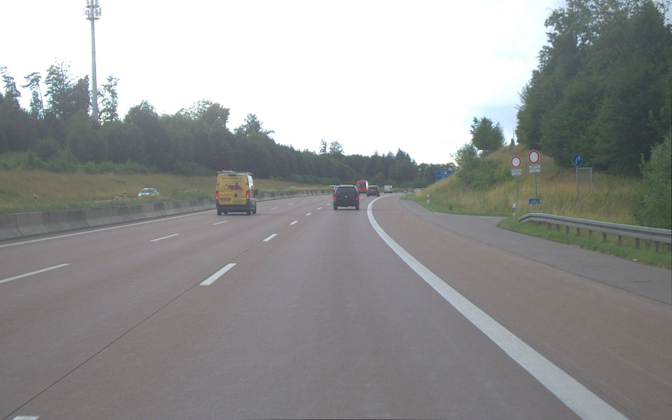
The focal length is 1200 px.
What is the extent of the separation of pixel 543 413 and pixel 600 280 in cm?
1342

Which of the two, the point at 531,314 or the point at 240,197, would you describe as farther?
the point at 240,197

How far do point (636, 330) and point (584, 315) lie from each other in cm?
164

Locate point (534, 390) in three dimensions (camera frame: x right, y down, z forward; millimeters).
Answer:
(1578, 1443, 9423)

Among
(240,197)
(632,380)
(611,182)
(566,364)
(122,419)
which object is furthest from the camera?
(611,182)

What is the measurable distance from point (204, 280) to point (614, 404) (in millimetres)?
12808

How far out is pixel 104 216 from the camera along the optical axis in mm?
51351

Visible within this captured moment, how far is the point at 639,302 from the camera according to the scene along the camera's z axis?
17047mm

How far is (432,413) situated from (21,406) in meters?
2.91

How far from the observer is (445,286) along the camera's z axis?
1944cm

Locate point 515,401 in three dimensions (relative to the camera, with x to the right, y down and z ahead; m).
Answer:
(1.34, 1.43, 8.83)

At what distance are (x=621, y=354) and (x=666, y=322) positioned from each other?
3.17m

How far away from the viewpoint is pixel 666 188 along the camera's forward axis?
41131 mm

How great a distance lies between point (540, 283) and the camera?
810 inches

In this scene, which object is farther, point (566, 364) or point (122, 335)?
point (122, 335)

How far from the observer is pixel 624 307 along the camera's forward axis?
16.4 meters

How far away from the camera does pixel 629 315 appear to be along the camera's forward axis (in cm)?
1515

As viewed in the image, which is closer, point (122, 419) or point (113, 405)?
point (122, 419)

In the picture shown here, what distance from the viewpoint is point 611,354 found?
11510 mm

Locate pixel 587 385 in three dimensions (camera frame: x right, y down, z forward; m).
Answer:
(2.04, 1.44, 9.66)

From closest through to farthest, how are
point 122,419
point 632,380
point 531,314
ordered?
point 122,419
point 632,380
point 531,314

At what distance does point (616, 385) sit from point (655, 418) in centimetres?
147

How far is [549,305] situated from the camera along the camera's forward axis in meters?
16.5
